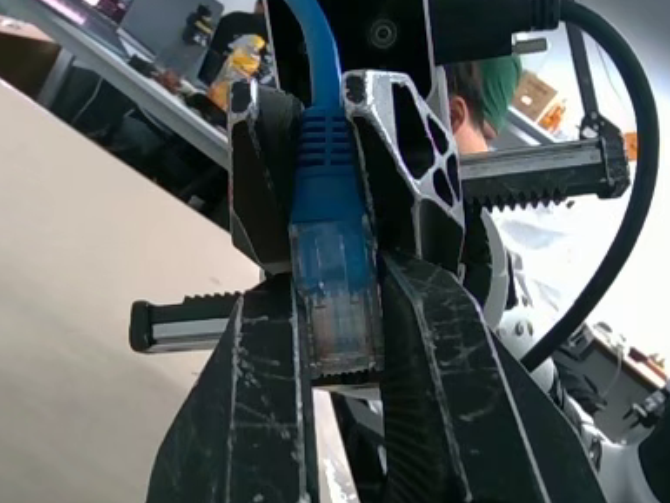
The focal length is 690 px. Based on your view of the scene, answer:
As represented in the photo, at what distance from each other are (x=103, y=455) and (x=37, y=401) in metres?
0.034

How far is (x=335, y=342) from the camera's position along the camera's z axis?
0.292ft

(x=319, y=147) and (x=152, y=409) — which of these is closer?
(x=319, y=147)

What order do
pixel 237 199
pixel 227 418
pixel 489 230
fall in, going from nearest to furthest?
pixel 227 418 < pixel 237 199 < pixel 489 230

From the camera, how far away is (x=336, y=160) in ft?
0.317

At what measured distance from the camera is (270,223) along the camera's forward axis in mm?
95

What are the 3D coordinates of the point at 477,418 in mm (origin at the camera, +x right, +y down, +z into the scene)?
(13, 15, 65)

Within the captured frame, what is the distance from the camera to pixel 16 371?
27.0 cm

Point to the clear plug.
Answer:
(340,305)

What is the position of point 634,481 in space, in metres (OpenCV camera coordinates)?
(0.125, 0.097, 0.302)

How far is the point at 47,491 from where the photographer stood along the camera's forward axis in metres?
0.228

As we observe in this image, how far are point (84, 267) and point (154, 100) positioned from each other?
0.956m

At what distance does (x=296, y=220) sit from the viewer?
3.69 inches

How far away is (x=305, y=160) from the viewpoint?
0.317ft

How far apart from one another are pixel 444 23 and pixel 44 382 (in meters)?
0.211

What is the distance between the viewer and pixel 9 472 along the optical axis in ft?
0.731

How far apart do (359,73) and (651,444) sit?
0.266 meters

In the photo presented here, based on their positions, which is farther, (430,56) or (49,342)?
(49,342)
